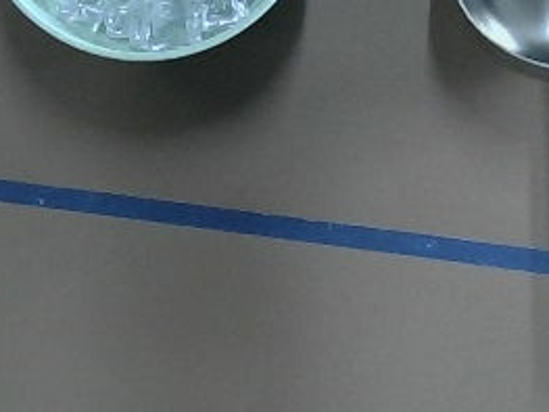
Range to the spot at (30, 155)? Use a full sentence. In camera coordinates, the spot at (30, 155) has a depth of 425 mm.
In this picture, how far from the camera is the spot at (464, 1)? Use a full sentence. The camera is separated from the spot at (464, 1) by 367 mm.
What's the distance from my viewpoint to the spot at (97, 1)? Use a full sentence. In camera coordinates, the spot at (97, 1) has a depth of 383 mm.
